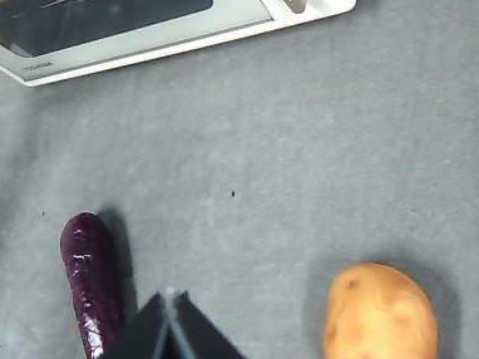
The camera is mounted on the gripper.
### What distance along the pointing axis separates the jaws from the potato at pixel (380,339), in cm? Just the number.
15.6

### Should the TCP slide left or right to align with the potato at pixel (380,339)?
right

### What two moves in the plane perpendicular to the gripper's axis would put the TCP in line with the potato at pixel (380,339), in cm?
right: 11.8, down: 12.0

